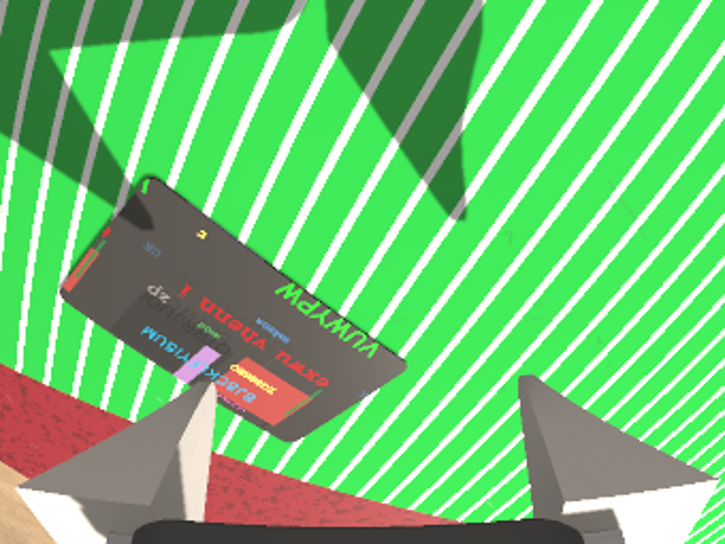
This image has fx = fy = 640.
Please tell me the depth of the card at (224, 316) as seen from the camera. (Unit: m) ~0.166 m
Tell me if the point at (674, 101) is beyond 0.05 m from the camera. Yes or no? yes
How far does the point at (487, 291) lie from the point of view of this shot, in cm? ~15.8 cm
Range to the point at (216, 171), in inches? ~5.5 in
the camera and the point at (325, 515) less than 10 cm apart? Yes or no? no
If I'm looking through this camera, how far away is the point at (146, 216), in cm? ~14.8 cm
